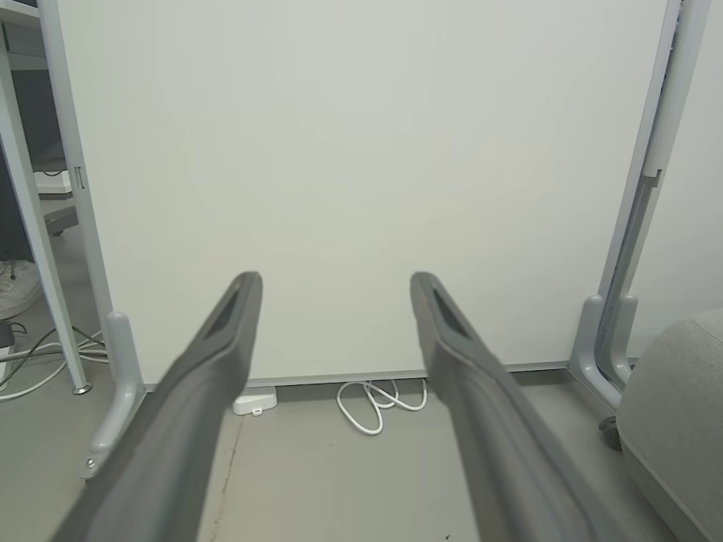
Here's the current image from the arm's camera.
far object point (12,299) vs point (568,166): Point (12,299).
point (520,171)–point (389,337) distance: 40.1 cm.
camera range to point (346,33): 58.3 cm.
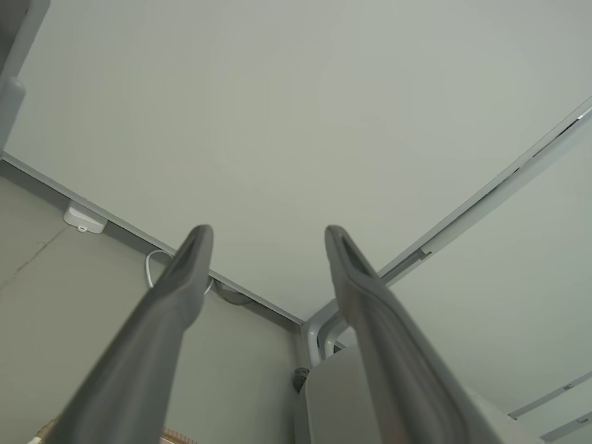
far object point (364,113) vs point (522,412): Point (522,412).
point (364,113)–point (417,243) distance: 40.8 cm.
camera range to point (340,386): 65.0 cm.
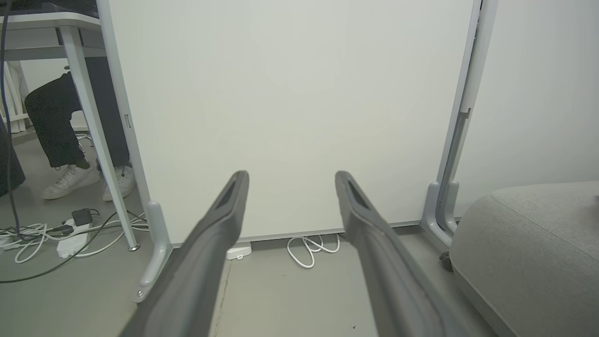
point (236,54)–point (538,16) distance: 90.9 cm.
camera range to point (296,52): 60.8 cm.
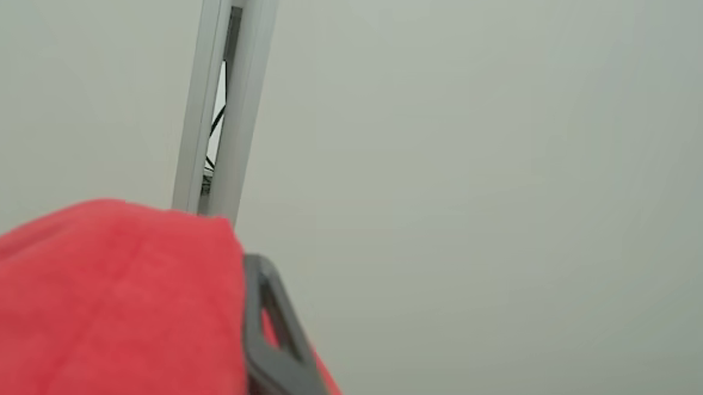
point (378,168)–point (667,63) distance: 42.2 cm.
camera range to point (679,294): 99.0 cm.
